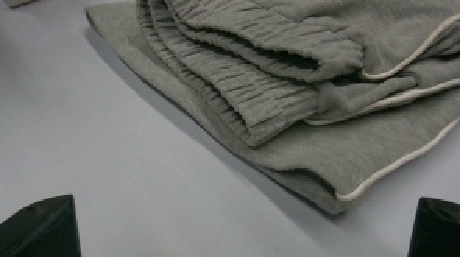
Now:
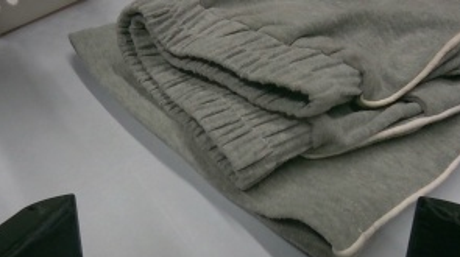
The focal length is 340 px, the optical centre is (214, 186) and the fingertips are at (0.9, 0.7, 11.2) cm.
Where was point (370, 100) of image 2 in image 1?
[371, 74]
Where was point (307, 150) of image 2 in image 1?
[313, 114]
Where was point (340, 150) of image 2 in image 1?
[342, 116]
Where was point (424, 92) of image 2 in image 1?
[419, 68]
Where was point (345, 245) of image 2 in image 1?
[348, 190]
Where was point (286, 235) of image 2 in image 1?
[292, 187]
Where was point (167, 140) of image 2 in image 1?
[181, 104]
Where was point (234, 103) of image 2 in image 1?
[247, 70]
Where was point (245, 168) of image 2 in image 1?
[257, 125]
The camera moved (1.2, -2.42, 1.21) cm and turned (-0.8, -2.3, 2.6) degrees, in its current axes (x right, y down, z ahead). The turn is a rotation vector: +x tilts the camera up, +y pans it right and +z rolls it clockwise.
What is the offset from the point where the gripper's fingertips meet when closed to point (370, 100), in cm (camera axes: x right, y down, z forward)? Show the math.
Same point in image 1: (371, 74)
Lens distortion: small
Corrected for the turn = (371, 74) rotated by (0.8, 2.3, -2.6) degrees = (383, 59)
Disparity in y = 59 − 100 = -41 px
Pixels from centre = 59 − 186 = -127 px
Depth = (focal length × move down − pixels from centre × move ahead) / disparity = (340 × (-2.42) − (-127) × 1.21) / (-41) = (-822.8 − (-153.67)) / (-41) = -669.13 / (-41) = 16.3 cm
Right of the camera = (x − centre x) × depth / focal length = (370 − 214) × 16.3 / 340 = 7.5 cm
Down from the camera = (y − centre y) × depth / focal length = (100 − 186) × 16.3 / 340 = -4.1 cm
From the fingertips = (right, down, depth) − fingertips = (7.5, -4.1, 16.3) − (0.9, 0.7, 11.2) = (6.6, -4.8, 5.1) cm
Is that point where the fingertips would close? no
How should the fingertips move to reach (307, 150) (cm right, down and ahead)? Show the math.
Same point in image 1: (313, 114)
Lens distortion: small
Corrected for the turn = (313, 114) rotated by (0.8, 2.3, -2.6) degrees = (325, 103)
Disparity in y = 103 − 150 = -47 px
Pixels from centre = 103 − 186 = -83 px
Depth = (focal length × move down − pixels from centre × move ahead) / disparity = (340 × (-2.42) − (-83) × 1.21) / (-47) = (-822.8 − (-100.43)) / (-47) = -722.37 / (-47) = 15.4 cm
Right of the camera = (x − centre x) × depth / focal length = (307 − 214) × 15.4 / 340 = 4.2 cm
Down from the camera = (y − centre y) × depth / focal length = (150 − 186) × 15.4 / 340 = -1.6 cm
From the fingertips = (right, down, depth) − fingertips = (4.2, -1.6, 15.4) − (0.9, 0.7, 11.2) = (3.3, -2.3, 4.2) cm
Is that point where the fingertips would close? no
